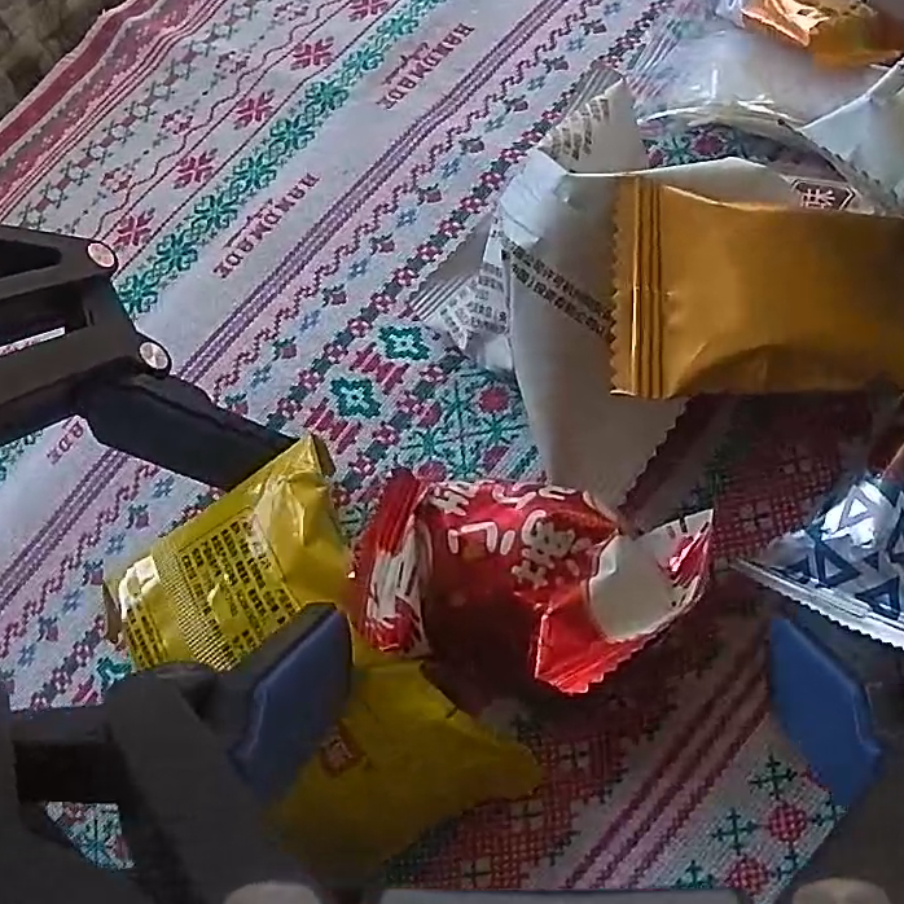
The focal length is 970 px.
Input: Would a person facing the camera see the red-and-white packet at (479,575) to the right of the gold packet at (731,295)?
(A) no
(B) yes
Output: B
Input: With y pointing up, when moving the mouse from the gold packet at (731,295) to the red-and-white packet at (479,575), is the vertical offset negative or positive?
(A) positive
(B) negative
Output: B
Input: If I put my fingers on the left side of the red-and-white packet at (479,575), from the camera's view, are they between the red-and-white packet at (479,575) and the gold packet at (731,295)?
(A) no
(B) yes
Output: A
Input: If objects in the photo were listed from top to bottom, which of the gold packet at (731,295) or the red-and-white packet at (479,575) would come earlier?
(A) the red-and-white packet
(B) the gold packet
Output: B
